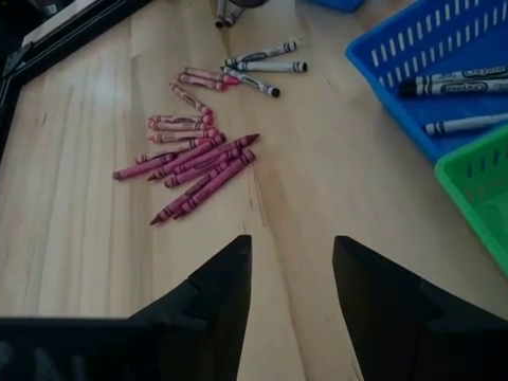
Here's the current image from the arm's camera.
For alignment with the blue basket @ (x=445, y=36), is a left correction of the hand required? nope
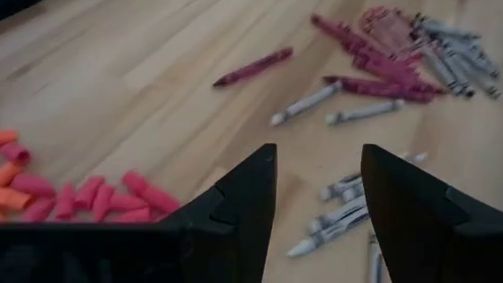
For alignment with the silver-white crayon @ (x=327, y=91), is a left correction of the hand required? nope
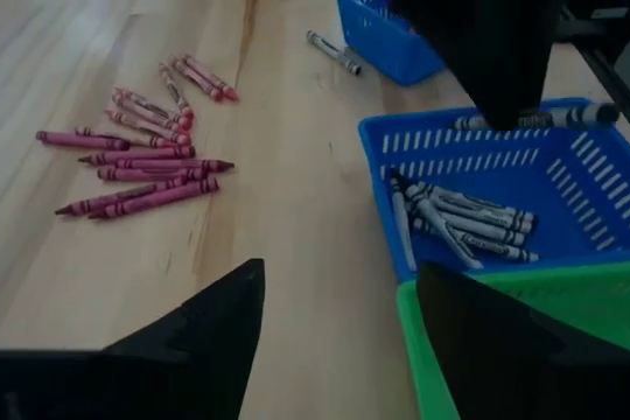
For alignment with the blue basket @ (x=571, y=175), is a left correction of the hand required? nope
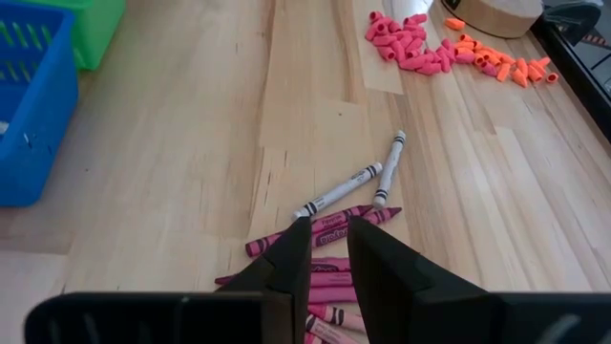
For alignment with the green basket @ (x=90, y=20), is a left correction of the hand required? yep
